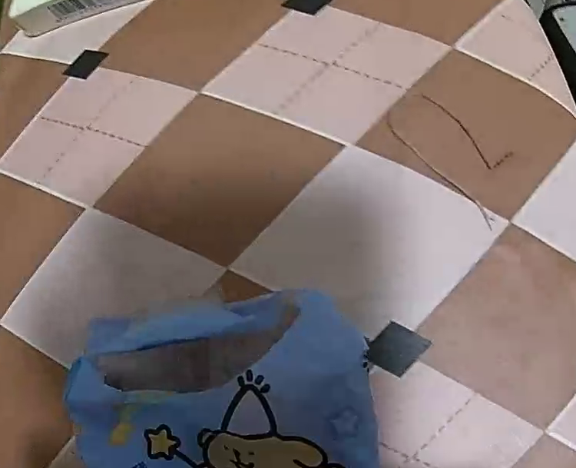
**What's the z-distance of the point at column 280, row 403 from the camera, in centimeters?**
It's roughly 7.9 centimeters from the lens.

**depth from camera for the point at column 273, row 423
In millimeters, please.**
Approximately 79 millimeters.

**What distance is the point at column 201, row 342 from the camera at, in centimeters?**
Estimated at 8.4 centimeters.

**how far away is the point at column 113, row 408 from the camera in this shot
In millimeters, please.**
76 millimeters from the camera.

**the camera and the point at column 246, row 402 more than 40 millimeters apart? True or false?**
True

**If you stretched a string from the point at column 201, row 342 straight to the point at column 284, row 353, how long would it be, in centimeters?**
I get 1.6 centimeters.

